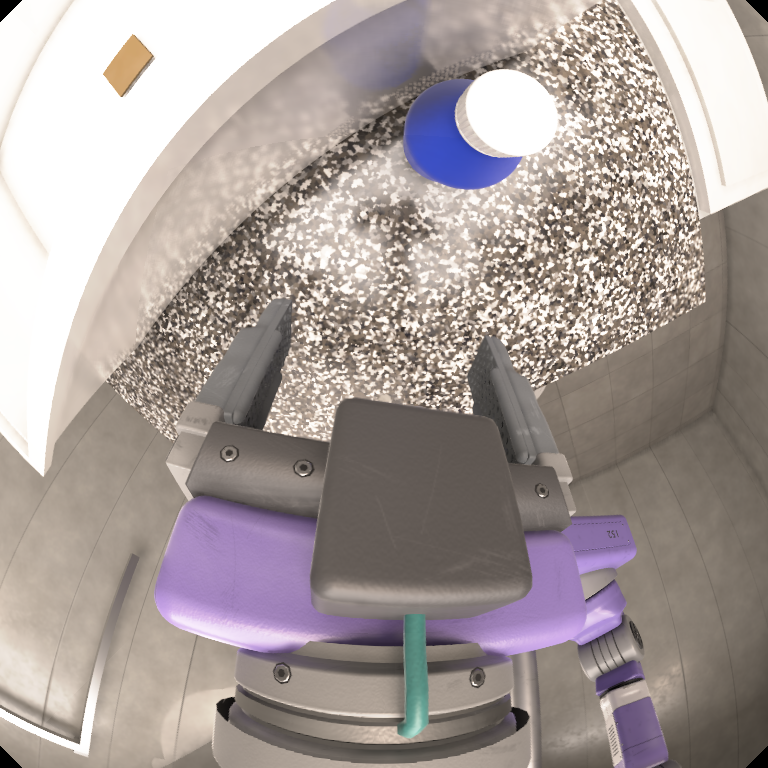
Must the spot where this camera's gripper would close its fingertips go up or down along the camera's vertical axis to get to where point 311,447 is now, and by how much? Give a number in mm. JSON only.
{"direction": "down", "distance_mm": 37}

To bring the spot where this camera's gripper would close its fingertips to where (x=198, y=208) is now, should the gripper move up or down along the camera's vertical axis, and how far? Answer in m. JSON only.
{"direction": "up", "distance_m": 0.069}

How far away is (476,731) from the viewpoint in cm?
2.9

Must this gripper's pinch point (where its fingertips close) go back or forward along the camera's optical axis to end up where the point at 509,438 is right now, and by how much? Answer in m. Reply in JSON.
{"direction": "back", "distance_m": 0.044}

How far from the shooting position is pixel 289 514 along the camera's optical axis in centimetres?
6.1

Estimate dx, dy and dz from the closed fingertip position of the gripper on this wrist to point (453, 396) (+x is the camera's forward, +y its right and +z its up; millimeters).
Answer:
(219, 82, -37)

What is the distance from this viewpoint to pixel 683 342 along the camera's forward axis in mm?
1196

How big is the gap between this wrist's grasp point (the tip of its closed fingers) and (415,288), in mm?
157

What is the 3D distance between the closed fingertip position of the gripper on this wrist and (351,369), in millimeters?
205

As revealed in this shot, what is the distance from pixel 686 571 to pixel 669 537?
0.269 m

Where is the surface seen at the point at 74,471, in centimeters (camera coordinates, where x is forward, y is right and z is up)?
(86.1, -132.4, -37.4)

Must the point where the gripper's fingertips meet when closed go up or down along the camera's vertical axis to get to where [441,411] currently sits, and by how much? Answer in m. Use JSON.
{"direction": "down", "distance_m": 0.027}

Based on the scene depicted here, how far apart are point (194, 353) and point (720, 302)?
224.9 cm

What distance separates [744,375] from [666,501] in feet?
3.149

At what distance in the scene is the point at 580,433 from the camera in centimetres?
164.4

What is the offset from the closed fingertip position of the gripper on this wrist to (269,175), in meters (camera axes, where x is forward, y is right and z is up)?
(0.016, -0.078, 0.118)

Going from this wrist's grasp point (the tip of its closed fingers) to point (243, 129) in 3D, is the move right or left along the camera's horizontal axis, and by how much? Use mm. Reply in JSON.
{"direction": "left", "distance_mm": 53}

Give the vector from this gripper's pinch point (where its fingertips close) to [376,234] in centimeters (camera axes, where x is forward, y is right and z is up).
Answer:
(10.6, -0.8, 11.1)

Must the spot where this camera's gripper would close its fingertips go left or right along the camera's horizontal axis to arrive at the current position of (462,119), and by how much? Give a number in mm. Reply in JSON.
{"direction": "right", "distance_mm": 25}

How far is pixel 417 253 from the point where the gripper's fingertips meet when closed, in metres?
0.154
